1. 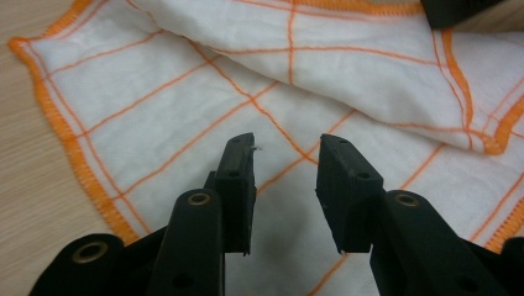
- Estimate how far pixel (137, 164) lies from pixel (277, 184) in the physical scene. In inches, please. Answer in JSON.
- {"result_in": 3}
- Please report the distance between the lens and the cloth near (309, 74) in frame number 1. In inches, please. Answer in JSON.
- {"result_in": 6}
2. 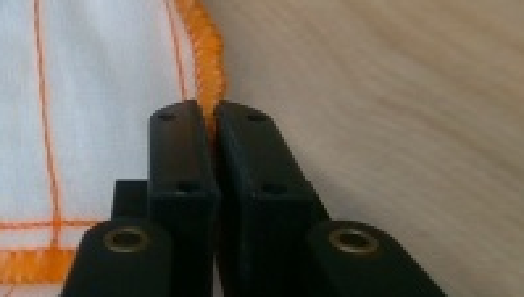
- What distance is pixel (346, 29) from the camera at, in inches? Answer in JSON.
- {"result_in": 6}
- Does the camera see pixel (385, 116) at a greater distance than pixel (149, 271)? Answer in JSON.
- {"result": true}
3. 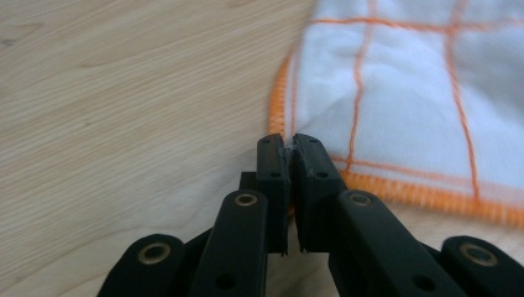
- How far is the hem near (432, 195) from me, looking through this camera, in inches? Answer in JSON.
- {"result_in": 4}
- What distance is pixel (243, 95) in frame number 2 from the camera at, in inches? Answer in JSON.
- {"result_in": 6}
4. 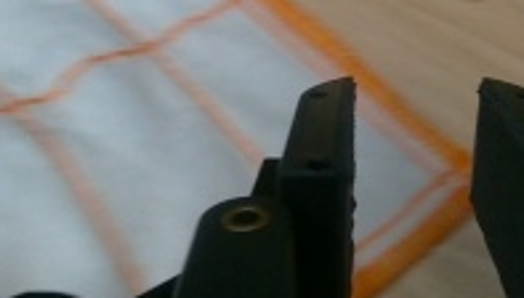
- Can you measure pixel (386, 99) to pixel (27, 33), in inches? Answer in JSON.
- {"result_in": 4}
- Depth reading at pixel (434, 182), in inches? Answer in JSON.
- {"result_in": 6}
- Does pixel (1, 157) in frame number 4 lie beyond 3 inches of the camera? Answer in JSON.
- {"result": true}
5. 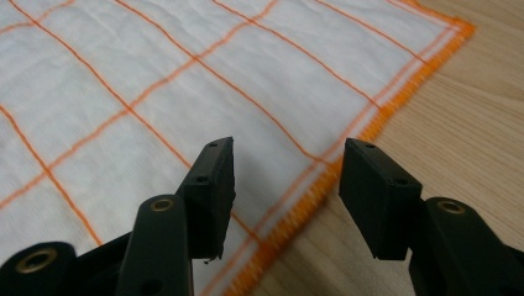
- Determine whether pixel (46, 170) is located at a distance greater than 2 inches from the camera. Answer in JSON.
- {"result": true}
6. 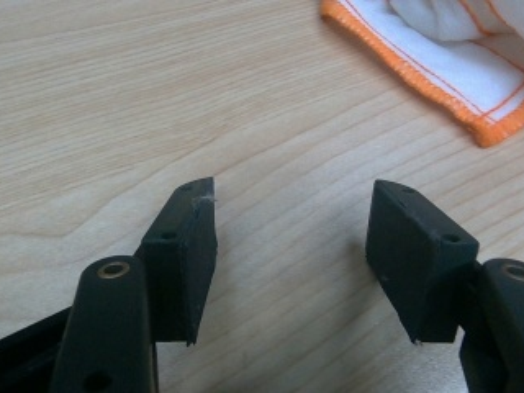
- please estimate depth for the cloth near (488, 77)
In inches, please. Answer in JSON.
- {"result_in": 6}
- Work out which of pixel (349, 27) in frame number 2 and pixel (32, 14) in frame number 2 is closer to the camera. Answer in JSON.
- {"result": "pixel (32, 14) in frame number 2"}
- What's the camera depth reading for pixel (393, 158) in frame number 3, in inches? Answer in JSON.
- {"result_in": 4}
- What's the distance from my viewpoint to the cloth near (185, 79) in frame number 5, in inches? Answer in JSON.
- {"result_in": 6}
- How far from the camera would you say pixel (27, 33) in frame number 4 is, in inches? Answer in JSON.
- {"result_in": 8}
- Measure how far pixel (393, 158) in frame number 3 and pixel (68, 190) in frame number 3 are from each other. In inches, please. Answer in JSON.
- {"result_in": 5}
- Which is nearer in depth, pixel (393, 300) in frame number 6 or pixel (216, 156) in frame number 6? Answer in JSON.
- {"result": "pixel (393, 300) in frame number 6"}
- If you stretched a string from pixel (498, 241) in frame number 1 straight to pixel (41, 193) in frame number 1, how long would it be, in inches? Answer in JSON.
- {"result_in": 8}
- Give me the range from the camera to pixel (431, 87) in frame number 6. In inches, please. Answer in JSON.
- {"result_in": 5}
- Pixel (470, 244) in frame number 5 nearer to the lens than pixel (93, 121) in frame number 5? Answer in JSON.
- {"result": true}
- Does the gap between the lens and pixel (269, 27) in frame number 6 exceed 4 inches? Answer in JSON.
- {"result": true}
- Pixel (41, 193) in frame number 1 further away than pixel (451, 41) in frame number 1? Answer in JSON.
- {"result": false}
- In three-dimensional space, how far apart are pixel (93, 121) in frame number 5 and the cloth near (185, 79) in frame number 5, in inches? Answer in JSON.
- {"result_in": 2}
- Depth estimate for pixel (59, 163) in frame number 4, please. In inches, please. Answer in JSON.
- {"result_in": 7}
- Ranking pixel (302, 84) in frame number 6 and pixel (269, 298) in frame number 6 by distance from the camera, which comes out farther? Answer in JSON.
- {"result": "pixel (302, 84) in frame number 6"}
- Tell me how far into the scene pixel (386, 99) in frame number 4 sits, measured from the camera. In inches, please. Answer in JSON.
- {"result_in": 7}
